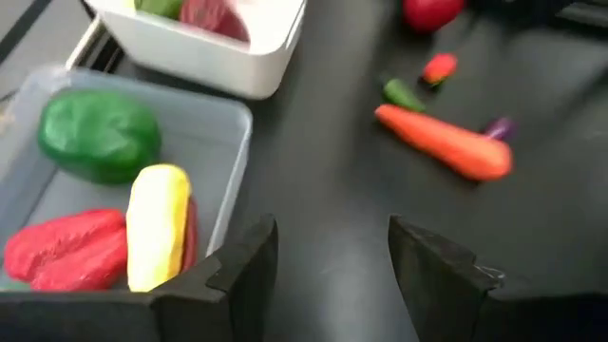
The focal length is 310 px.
For the TCP to aim directly at the green pepper at [98, 128], the required in-plane correction is 0.174 m left and 0.007 m up.
The forward distance from the fingertips along the gripper's axis to the green pepper at [98, 128] is 0.139 m.
With respect to the gripper tips, the lateral displacement of the yellow squash at [161, 190] is 0.116 m left.
Along the camera's viewing axis, the yellow squash at [161, 190] is 0.223 m out.
